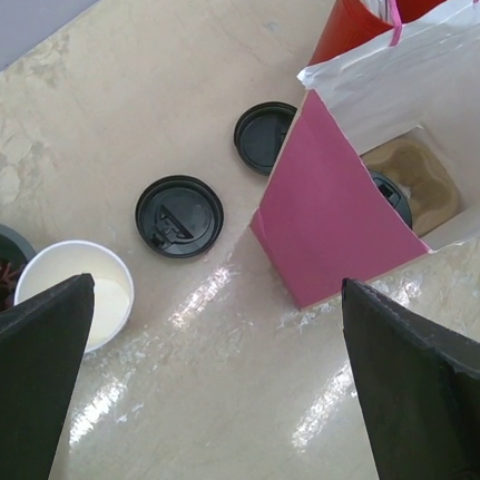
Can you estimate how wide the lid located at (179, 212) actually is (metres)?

0.091 metres

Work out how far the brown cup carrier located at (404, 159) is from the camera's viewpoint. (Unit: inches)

19.3 inches

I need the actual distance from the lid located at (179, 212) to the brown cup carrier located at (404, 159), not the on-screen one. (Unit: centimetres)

26.0 centimetres

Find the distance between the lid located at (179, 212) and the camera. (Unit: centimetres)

47.1 centimetres

